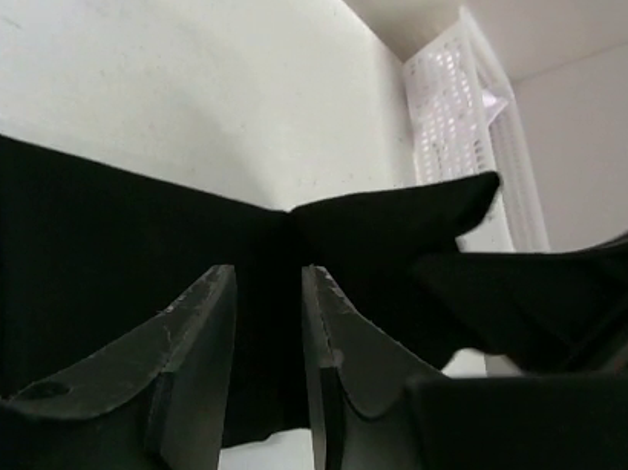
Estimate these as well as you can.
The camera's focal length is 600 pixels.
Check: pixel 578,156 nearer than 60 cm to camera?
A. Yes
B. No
B.
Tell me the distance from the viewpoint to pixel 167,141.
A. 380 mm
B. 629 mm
A.
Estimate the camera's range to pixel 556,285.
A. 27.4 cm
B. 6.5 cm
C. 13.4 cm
A.
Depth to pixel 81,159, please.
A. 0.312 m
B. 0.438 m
A.
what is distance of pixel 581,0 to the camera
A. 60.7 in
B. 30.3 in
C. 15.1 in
B.
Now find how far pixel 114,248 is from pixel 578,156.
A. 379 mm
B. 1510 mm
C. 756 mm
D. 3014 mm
C.
